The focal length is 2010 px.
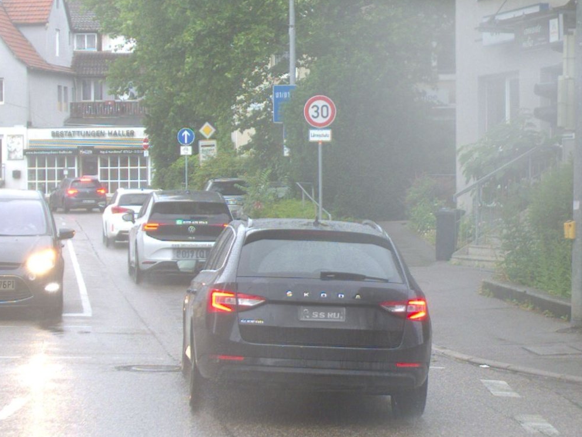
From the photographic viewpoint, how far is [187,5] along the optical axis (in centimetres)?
5036

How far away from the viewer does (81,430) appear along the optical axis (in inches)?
541

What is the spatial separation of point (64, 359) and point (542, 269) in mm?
10466

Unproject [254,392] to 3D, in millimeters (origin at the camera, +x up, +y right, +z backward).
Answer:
(-1190, -255, -13875)

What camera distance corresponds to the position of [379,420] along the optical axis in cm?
1407

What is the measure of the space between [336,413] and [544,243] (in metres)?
14.3

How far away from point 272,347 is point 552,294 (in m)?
12.1

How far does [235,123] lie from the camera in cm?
6575

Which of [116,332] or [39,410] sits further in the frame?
[116,332]

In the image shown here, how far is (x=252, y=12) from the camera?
50399 mm

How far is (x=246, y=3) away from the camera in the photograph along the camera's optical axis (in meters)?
50.4

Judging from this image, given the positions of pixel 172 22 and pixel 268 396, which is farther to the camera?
pixel 172 22

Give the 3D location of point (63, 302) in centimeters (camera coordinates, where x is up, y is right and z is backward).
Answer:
(-103, -282, -2487)

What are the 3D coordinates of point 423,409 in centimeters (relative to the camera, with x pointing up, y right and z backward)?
(-136, 95, -1447)

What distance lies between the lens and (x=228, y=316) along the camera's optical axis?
13.9 meters

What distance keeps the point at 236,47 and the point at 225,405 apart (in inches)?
1456

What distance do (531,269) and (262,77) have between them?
106 feet

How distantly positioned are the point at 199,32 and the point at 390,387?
37.7 metres

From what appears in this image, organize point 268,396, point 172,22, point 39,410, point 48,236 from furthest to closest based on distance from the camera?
point 172,22 > point 48,236 > point 268,396 > point 39,410

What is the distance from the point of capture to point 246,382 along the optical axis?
13928 millimetres

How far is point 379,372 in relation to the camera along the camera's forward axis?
550 inches

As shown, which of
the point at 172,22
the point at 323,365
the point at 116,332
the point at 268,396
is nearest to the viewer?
the point at 323,365

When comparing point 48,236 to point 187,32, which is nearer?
point 48,236
